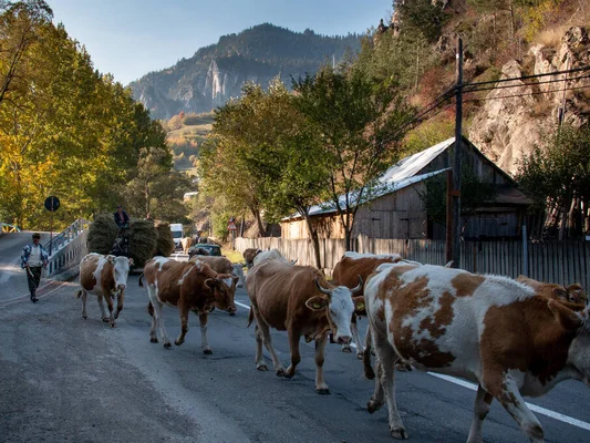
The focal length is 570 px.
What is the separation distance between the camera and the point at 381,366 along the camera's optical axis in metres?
5.95

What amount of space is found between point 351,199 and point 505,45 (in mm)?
38894

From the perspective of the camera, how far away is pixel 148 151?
2402 inches

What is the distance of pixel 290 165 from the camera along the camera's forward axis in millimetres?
25112

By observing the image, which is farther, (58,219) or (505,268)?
(58,219)

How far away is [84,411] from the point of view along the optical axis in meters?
6.08

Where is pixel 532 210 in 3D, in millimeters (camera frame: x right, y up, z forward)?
(11383, 504, 27397)

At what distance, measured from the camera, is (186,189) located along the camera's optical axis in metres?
65.4

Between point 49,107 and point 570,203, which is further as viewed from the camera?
point 49,107

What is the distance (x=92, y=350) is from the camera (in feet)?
31.4

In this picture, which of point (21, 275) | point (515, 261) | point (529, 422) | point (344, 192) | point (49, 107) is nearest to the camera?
point (529, 422)

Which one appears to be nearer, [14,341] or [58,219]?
[14,341]

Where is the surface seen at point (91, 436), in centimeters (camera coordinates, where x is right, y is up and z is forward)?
(-191, -202, 528)

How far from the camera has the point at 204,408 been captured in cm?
629

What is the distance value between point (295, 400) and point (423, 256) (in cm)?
1613

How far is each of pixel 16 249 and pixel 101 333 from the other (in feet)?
70.7

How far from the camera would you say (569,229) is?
28.4 m

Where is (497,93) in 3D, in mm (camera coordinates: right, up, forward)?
(15646, 9882, 44178)

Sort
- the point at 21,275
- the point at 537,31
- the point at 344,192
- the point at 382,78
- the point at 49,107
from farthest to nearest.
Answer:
the point at 382,78, the point at 537,31, the point at 49,107, the point at 344,192, the point at 21,275

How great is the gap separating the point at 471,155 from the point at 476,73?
98.1ft

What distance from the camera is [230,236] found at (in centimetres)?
6565

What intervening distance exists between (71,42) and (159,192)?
21.6m

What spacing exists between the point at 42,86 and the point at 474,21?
173ft
